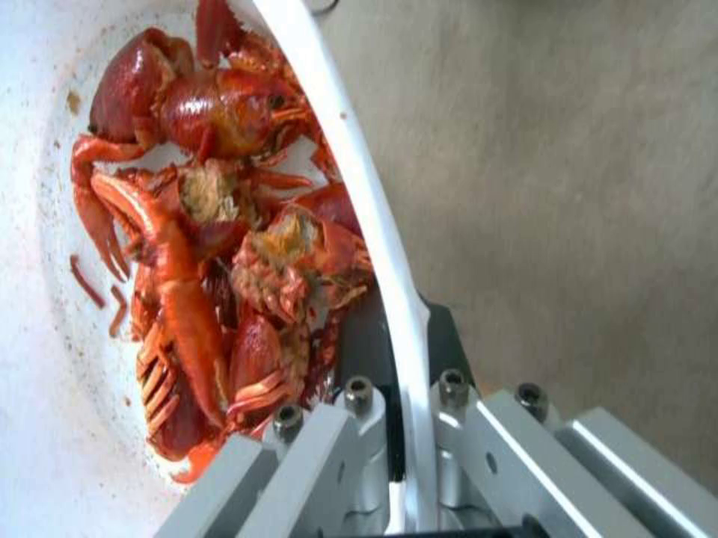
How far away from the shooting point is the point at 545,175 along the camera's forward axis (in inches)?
33.04

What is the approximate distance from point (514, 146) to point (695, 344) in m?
0.479

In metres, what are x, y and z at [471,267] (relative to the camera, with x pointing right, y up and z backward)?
(0.297, 0.007, -0.966)

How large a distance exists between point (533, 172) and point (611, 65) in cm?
21.3

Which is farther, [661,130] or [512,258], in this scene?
[512,258]

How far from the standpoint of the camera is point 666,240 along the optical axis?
0.737 m

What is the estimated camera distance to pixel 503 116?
2.852 ft

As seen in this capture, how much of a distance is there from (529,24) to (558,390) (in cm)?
65.2

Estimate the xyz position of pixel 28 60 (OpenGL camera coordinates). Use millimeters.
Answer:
(-140, 67, -153)

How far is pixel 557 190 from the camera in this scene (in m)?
0.831

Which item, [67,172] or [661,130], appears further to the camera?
[661,130]

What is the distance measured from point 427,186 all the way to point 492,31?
316mm

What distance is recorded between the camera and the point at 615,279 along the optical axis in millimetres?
794

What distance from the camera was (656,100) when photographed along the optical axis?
71.8 centimetres

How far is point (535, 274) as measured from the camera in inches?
34.79

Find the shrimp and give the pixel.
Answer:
(225, 247)

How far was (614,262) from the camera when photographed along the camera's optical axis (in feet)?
2.593

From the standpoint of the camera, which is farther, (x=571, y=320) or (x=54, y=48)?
(x=571, y=320)
